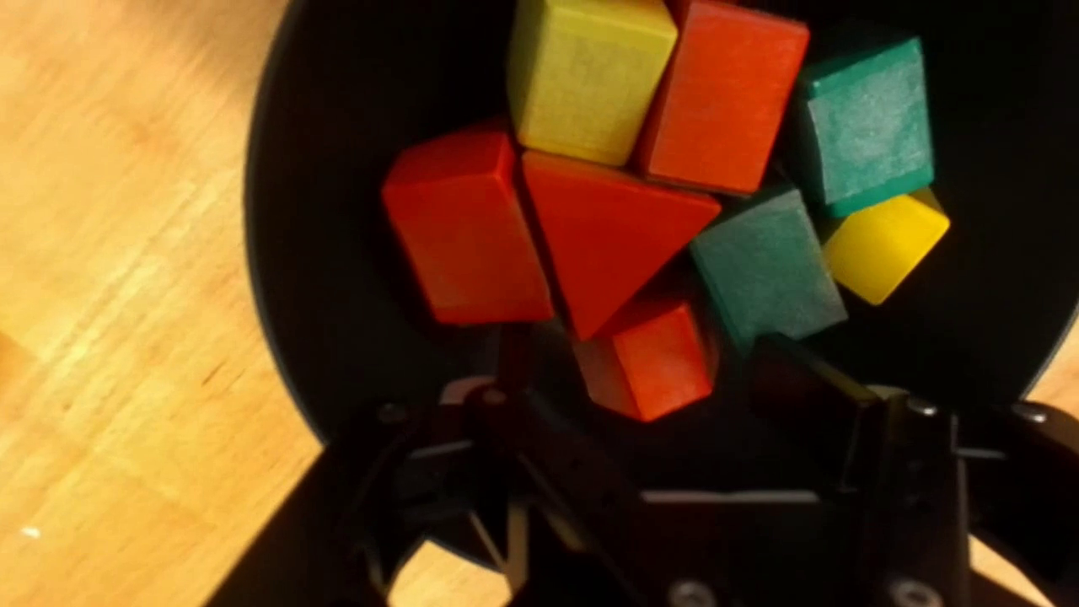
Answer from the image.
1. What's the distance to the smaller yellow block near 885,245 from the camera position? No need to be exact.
about 6 in
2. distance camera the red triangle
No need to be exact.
about 5 in
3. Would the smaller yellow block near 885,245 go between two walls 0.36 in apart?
no
